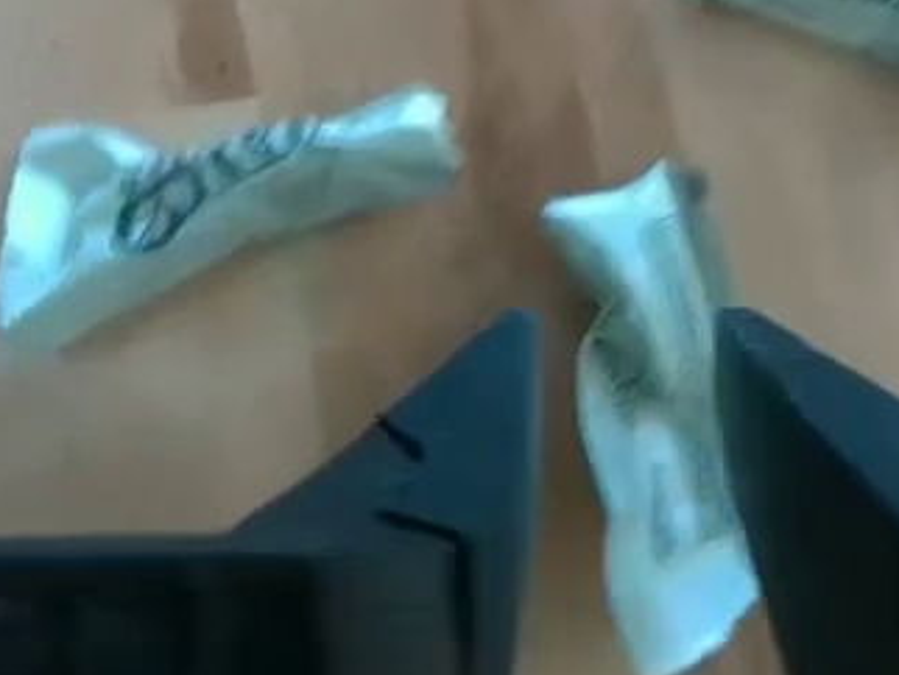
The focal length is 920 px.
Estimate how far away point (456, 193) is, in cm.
12.4
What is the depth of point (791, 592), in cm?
8.4
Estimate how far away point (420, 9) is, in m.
0.127
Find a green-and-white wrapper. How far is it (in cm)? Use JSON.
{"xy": [632, 232], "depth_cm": 11.6}
